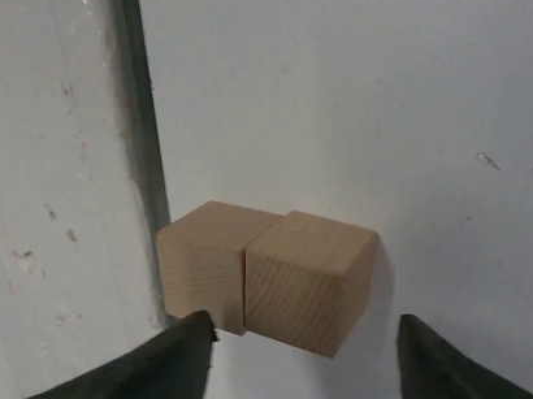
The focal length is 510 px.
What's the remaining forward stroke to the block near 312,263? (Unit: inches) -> about 0.3 inches
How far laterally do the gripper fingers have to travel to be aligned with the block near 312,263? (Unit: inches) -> 0.1 inches right
